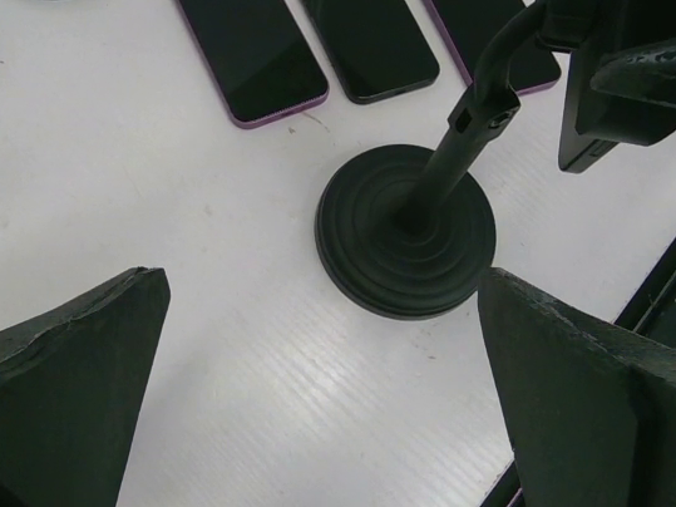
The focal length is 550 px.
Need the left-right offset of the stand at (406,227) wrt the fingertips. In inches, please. Should be 2.0 inches right.
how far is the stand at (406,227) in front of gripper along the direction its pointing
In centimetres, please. It's 12.5 centimetres.
